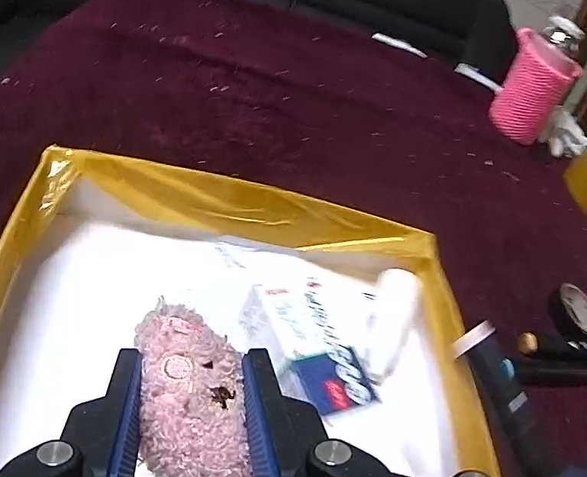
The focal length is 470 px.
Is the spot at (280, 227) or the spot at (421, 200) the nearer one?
spot at (280, 227)
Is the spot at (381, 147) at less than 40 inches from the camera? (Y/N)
Y
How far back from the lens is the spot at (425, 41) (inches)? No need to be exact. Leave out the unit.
57
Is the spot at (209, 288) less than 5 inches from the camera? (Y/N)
N
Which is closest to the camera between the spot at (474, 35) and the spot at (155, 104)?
spot at (155, 104)
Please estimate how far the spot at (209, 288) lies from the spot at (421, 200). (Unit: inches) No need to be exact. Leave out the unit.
9
